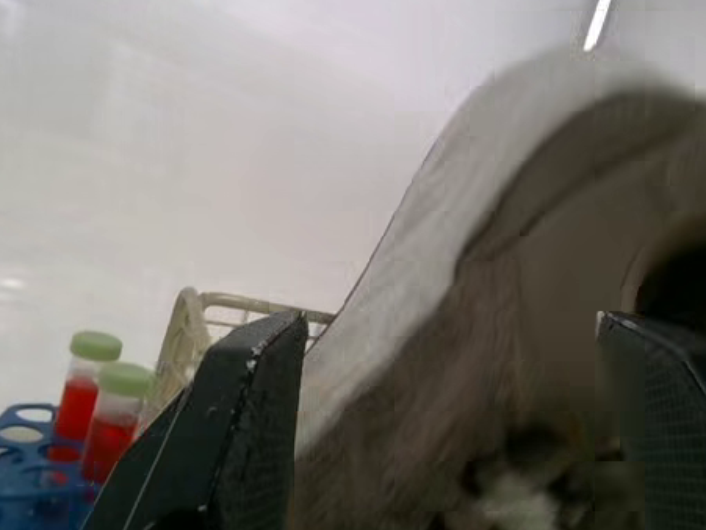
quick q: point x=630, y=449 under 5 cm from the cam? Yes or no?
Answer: no
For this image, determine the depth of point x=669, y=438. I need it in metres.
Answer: 0.077 m
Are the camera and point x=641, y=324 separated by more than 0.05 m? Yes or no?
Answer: yes
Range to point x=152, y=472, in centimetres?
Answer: 6.6 cm
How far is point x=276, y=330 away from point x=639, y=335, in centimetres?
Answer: 5.3 cm
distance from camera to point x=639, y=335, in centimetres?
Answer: 8.9 cm
